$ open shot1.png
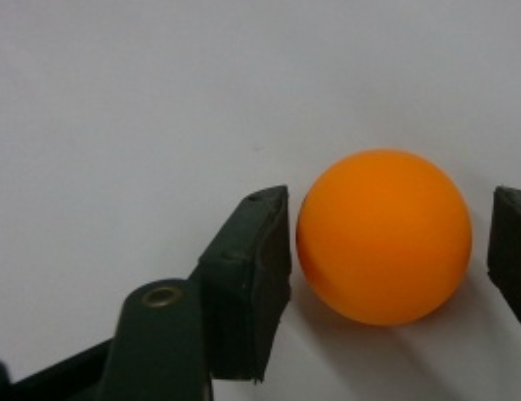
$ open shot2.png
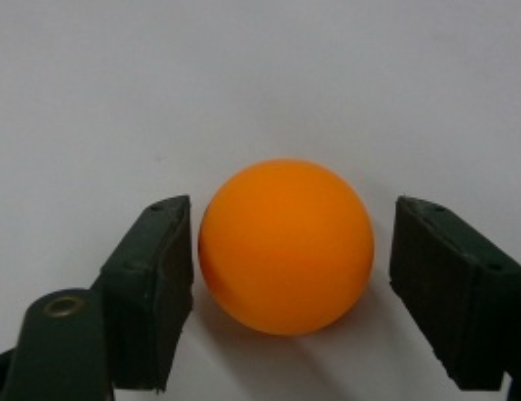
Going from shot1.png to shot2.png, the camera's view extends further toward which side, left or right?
right

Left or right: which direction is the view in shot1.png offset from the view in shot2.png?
left

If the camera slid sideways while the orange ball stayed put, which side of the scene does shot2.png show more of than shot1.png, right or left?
right

